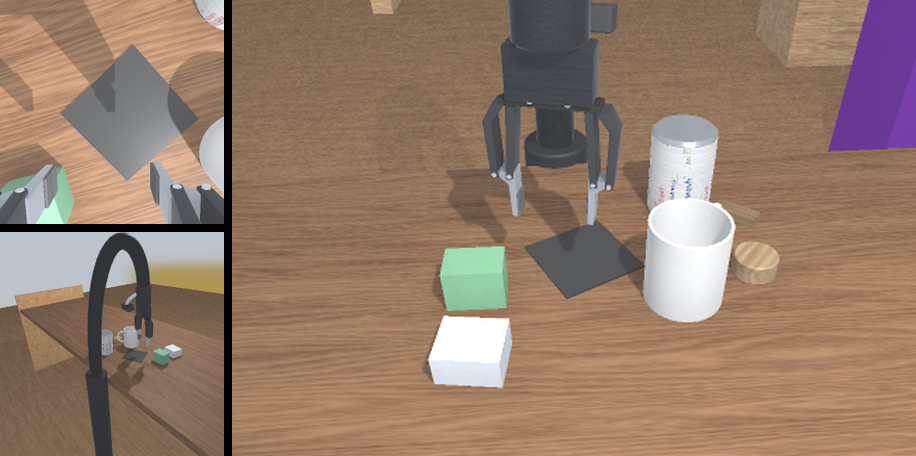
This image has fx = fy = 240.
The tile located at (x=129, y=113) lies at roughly 0.238 meters from the camera.
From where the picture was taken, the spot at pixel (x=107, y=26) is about 0.228 meters away.
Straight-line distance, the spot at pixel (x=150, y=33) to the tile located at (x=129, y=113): 0.079 meters.
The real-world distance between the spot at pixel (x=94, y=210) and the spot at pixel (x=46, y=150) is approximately 0.084 meters.
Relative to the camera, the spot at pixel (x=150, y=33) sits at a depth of 0.228 meters.
